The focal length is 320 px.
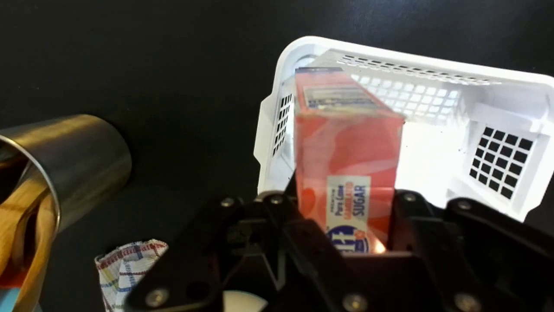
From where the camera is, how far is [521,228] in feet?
0.353

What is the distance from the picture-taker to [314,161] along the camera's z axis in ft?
0.414

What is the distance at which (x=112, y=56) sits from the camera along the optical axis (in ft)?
1.424

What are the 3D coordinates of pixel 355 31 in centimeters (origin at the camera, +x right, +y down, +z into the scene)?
(9.7, -15.8, 40.3)

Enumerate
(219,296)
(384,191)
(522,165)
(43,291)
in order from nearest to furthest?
(219,296)
(384,191)
(522,165)
(43,291)

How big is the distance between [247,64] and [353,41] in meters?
0.140

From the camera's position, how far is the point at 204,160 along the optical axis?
0.465m

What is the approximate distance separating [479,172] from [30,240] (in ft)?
1.653

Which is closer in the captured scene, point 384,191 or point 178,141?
point 384,191

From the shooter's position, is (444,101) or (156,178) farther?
(156,178)

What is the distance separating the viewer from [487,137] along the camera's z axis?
0.388 metres

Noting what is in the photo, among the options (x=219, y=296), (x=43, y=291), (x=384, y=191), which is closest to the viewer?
(x=219, y=296)

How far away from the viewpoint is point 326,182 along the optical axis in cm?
12.9

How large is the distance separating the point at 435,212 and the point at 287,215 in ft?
0.184

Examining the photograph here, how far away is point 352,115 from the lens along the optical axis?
0.120 meters

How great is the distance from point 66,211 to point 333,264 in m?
0.353

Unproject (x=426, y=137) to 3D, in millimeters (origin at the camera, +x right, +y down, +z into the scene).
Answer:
(200, -26, 429)

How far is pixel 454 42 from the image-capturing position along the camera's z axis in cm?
39.7

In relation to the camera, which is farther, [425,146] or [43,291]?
[43,291]

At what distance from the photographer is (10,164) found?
358mm

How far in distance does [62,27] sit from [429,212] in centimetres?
50.5

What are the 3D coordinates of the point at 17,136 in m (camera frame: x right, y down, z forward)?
(-0.263, -0.021, 0.320)

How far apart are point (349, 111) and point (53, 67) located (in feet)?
1.580
